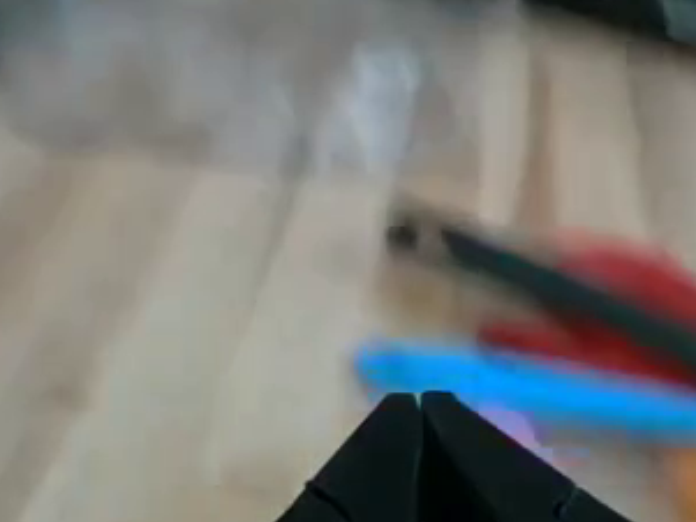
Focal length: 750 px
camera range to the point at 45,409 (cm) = 26.8
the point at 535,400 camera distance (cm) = 28.5
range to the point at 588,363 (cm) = 30.6
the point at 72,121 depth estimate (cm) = 37.8
